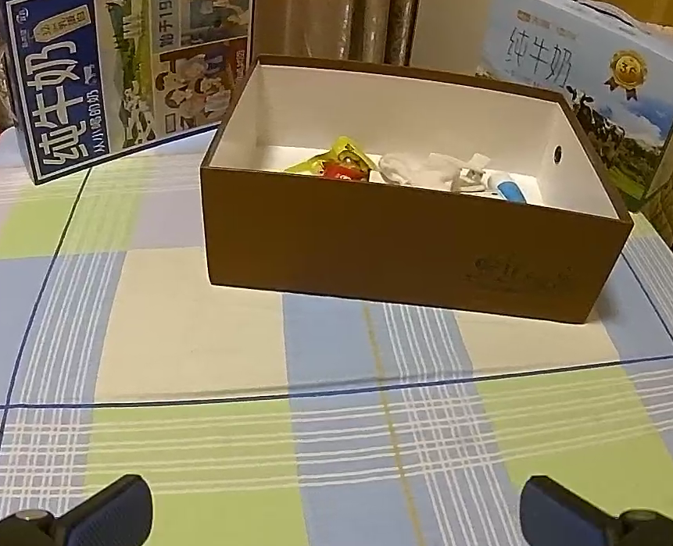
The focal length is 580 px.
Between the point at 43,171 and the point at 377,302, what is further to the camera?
the point at 43,171

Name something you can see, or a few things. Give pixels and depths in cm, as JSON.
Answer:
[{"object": "brown open box", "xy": [399, 251], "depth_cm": 46.2}, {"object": "table", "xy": [273, 455], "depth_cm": 38.4}, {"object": "light blue milk carton", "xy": [594, 80], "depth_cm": 62.1}, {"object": "dark blue milk carton", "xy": [133, 56], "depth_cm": 57.3}]

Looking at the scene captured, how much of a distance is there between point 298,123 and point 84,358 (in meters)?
0.366

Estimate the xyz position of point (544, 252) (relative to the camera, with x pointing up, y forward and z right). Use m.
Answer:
(0.019, 0.451, 0.167)

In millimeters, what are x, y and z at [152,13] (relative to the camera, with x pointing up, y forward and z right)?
(280, 556, -193)

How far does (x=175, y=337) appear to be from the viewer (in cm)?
45.4

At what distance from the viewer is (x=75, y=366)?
1.382ft

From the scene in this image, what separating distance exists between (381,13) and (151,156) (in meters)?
1.030

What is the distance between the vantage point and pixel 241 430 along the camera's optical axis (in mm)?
397

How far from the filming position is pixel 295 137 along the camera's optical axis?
26.45 inches

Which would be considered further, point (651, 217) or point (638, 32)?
point (651, 217)

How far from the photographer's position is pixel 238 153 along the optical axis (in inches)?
22.38

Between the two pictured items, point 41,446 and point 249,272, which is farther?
point 249,272

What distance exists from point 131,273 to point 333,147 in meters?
0.259

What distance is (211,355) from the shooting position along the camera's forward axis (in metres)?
0.444

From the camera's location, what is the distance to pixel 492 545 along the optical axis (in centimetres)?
34.2

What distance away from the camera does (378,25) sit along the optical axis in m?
1.467

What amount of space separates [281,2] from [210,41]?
1031 mm
